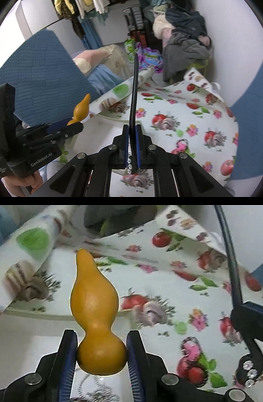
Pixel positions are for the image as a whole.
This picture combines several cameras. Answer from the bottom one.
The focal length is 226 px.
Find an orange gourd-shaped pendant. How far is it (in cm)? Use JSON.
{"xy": [95, 303], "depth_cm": 12.6}
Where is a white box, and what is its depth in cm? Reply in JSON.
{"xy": [33, 351], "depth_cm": 35.9}
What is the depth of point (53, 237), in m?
0.494
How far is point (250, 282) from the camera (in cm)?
50.9
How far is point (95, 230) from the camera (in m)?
1.079
